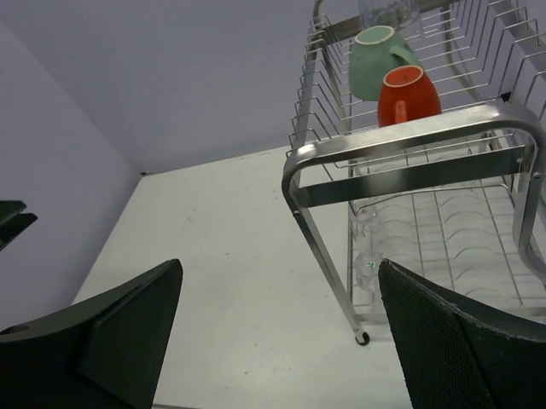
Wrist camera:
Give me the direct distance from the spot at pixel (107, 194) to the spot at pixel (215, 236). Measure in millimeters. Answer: 481
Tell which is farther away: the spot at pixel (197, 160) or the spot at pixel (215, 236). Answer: spot at pixel (197, 160)
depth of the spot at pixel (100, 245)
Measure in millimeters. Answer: 1048
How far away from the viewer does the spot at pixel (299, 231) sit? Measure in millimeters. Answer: 767
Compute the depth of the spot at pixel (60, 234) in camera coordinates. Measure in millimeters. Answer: 936
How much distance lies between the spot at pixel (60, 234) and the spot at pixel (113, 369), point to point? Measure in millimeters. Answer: 1024
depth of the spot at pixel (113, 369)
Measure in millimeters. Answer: 89
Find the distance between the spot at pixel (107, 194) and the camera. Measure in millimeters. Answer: 1093
